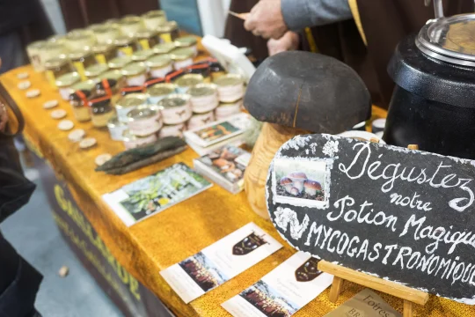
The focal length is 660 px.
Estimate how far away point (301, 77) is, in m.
1.074
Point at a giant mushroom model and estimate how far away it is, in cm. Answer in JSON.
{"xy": [298, 107], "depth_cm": 106.7}
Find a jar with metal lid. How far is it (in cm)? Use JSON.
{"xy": [144, 121], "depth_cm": 145.7}
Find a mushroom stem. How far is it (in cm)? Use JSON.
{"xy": [263, 163], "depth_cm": 117.6}
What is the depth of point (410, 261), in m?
0.943
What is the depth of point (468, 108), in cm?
93.8
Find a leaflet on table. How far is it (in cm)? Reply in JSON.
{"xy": [220, 261], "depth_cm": 112.8}
